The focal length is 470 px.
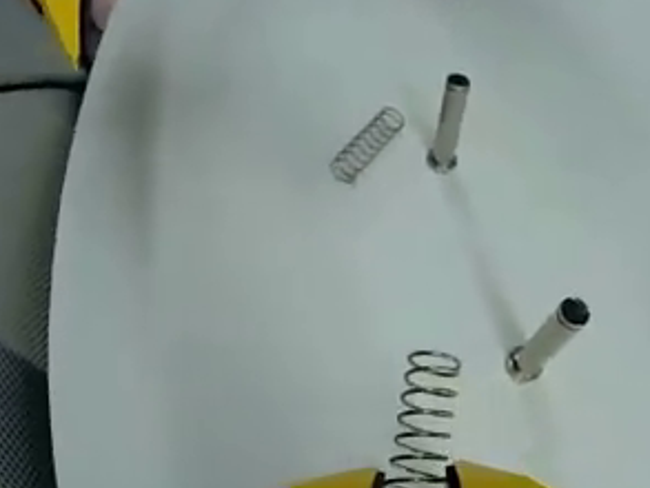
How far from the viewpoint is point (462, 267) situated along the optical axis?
0.216 meters

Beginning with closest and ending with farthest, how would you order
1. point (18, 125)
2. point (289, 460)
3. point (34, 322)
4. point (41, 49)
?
point (289, 460) → point (34, 322) → point (18, 125) → point (41, 49)

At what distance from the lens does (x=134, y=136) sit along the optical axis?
0.279 metres

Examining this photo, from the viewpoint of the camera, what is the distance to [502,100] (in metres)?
0.283

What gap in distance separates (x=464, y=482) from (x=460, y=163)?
0.195 metres

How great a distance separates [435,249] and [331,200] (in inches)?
2.32

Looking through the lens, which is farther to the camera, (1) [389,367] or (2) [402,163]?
(2) [402,163]

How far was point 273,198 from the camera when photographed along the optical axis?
244 millimetres

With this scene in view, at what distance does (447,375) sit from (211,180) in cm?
16.0

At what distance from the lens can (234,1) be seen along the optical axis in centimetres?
37.2

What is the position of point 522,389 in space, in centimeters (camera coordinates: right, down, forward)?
(8.3, 6.2, 18.1)

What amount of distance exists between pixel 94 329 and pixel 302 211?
0.396ft

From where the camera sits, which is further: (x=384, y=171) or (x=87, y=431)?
(x=384, y=171)

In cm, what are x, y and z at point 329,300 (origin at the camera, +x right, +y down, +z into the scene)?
(0.2, 2.5, 21.0)

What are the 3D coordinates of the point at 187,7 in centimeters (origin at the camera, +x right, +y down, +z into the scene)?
(-12.9, -20.9, 37.1)

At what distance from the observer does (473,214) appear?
0.763 ft

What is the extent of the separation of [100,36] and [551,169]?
0.387 meters

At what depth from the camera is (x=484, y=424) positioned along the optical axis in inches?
6.86

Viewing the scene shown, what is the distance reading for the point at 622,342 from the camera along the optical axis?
18.8 centimetres

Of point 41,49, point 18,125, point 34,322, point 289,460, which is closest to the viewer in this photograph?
point 289,460

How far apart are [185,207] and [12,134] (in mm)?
151

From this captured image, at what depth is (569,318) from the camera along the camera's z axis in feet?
0.448
